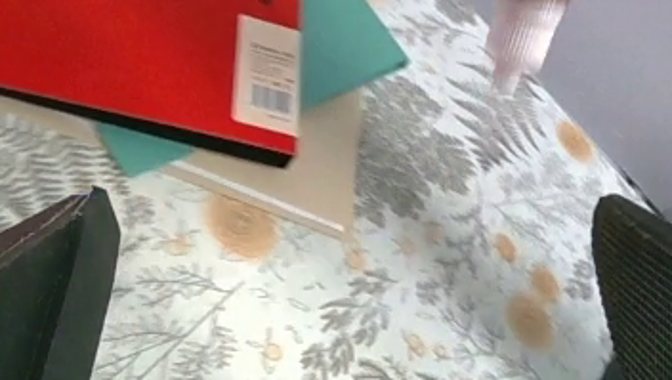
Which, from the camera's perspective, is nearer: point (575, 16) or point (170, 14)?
point (170, 14)

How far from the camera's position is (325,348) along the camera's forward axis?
1.548ft

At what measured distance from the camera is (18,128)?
0.43 metres

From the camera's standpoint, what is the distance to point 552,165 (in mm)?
691

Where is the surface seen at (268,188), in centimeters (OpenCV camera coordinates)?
(-4.1, -0.2, 50.6)

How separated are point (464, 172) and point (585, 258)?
12.2 cm

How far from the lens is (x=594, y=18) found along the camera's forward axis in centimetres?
77.0

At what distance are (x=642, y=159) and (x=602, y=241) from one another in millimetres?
718

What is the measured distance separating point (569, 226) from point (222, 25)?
1.074 feet

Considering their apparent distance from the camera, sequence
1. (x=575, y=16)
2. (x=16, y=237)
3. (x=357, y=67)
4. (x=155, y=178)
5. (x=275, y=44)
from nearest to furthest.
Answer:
(x=16, y=237), (x=155, y=178), (x=275, y=44), (x=357, y=67), (x=575, y=16)

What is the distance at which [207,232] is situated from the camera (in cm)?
46.8

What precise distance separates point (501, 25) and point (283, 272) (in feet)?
0.97

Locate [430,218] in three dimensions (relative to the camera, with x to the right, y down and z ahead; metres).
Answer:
(0.066, 0.019, 0.573)

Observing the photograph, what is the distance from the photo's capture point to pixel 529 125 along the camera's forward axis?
0.70 metres

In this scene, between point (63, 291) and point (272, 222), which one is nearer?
point (63, 291)

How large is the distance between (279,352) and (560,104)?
454mm

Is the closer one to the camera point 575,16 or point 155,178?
point 155,178

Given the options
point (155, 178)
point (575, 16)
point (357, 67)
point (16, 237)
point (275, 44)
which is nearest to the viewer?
point (16, 237)

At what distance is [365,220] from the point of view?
53.9 cm

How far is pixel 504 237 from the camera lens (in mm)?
608

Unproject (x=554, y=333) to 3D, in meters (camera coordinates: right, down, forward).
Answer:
(0.154, 0.099, 0.584)

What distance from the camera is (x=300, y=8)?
1.787 feet

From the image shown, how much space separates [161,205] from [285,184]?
8.6 centimetres
